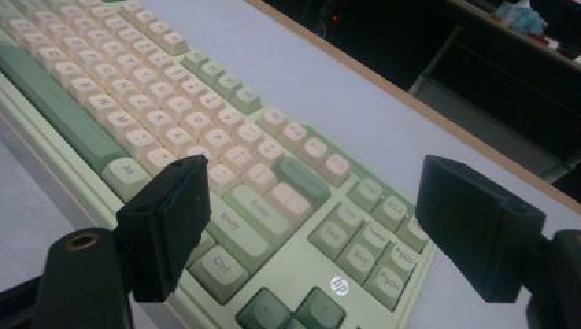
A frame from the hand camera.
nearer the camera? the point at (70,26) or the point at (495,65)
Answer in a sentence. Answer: Of the point at (70,26) and the point at (495,65), the shallower in depth is the point at (70,26).
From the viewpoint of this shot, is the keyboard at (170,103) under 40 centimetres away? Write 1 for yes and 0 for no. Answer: 1
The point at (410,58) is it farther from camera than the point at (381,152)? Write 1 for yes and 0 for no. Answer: 1
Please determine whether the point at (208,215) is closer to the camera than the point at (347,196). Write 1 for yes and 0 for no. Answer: 1
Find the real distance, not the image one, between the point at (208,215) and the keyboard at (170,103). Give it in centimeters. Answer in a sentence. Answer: The point at (208,215) and the keyboard at (170,103) are 13 centimetres apart.
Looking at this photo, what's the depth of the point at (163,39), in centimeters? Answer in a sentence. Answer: The range from the camera to the point at (163,39) is 24 centimetres.
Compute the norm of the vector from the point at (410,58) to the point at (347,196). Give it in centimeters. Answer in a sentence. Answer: A string stretched from the point at (410,58) to the point at (347,196) would measure 151 centimetres.
